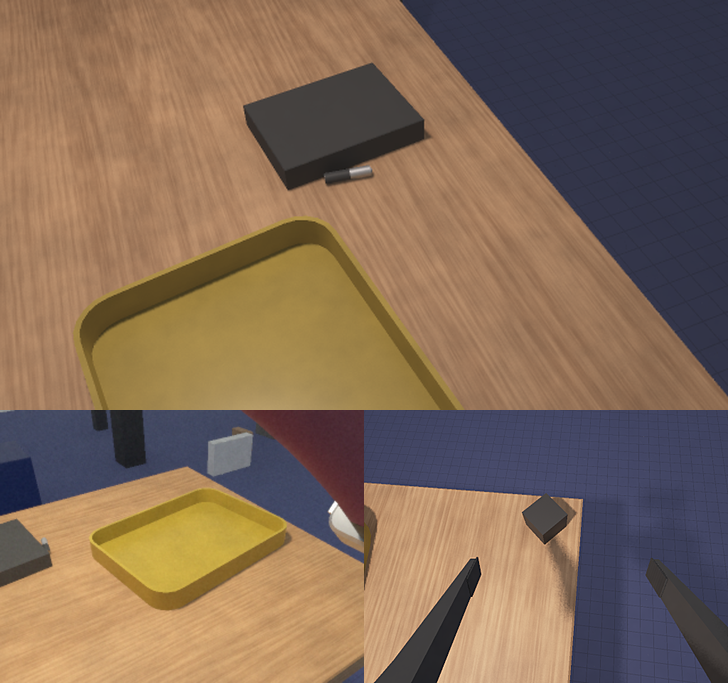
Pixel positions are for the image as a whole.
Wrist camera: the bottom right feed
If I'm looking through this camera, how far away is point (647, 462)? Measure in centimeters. 111.3
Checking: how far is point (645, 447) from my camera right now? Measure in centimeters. 114.1
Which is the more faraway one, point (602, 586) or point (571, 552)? point (602, 586)
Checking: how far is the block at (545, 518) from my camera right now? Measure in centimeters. 19.7
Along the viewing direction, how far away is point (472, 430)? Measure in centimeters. 123.0
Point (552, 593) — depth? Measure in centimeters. 20.7
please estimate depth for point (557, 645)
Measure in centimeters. 19.4
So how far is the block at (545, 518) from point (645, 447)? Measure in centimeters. 119.0
